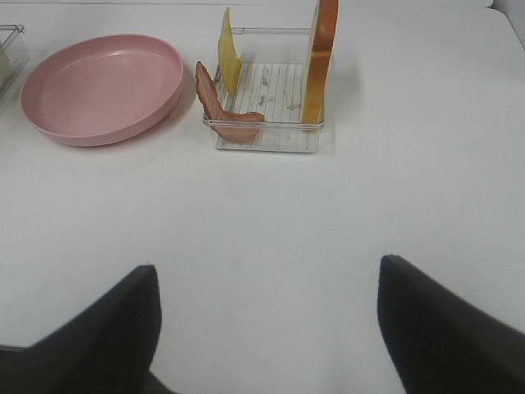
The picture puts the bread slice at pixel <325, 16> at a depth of 41.5 centimetres.
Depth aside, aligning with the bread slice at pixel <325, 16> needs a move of 7.0 centimetres right and 7.9 centimetres up.
